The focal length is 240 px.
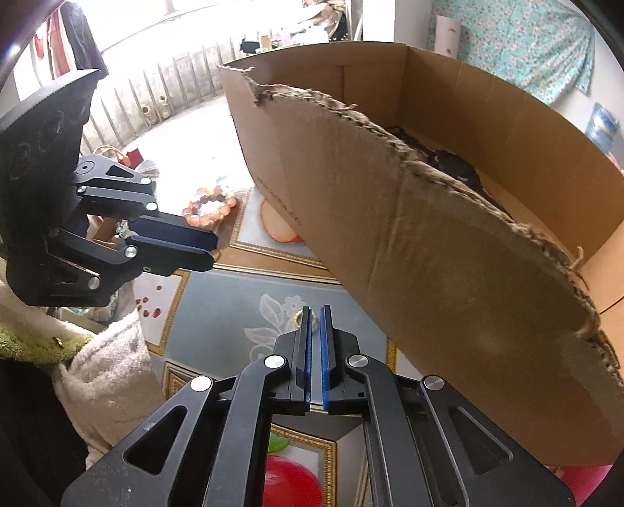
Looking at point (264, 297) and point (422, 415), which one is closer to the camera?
point (422, 415)

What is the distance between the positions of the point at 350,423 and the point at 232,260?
0.490ft

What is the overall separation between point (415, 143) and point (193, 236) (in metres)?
0.26

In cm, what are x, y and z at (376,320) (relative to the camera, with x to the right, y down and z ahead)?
(3.8, 4.2, 15.0)

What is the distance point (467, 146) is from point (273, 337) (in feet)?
0.86

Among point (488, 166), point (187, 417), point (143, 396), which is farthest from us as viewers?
point (488, 166)

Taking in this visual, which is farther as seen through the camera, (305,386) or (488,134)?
(488,134)

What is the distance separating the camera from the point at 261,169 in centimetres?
18.7

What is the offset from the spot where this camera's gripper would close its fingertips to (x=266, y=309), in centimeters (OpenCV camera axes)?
(-3.8, 0.1, 3.4)

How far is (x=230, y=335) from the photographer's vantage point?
153 mm

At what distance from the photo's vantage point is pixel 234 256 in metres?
0.19

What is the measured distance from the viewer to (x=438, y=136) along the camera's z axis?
227mm

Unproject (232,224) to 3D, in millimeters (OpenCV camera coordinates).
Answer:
(-80, -29, 210)

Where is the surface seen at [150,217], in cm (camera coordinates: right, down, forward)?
(-12.4, -2.9, 14.3)

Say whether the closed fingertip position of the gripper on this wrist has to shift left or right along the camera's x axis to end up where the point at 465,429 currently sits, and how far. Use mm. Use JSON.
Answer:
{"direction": "right", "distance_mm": 40}

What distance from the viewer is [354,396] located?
2.58 inches

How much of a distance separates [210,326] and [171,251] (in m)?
0.06

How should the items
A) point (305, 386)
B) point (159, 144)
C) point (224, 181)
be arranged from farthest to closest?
1. point (159, 144)
2. point (224, 181)
3. point (305, 386)

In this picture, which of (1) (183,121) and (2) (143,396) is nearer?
(2) (143,396)

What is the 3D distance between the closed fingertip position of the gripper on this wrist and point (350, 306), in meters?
0.04

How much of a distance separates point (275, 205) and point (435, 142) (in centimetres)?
19.8

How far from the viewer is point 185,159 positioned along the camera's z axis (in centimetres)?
28.6

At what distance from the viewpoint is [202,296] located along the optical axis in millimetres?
171

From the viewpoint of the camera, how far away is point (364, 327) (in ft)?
0.50

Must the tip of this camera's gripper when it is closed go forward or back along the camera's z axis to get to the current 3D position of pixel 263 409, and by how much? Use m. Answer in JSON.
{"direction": "back", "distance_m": 0.072}

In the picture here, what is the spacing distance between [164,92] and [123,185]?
2.31 metres

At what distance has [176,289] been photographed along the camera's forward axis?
0.18 metres
